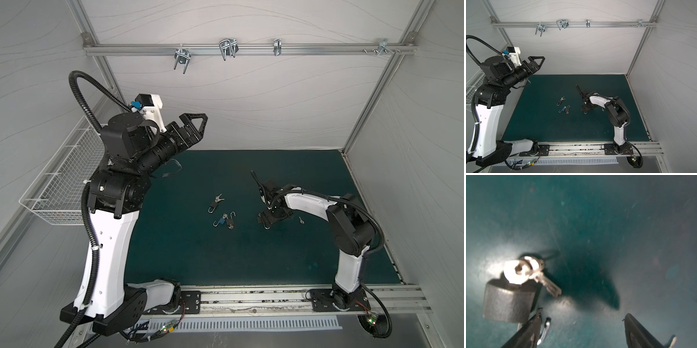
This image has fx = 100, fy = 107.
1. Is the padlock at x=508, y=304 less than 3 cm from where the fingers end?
no
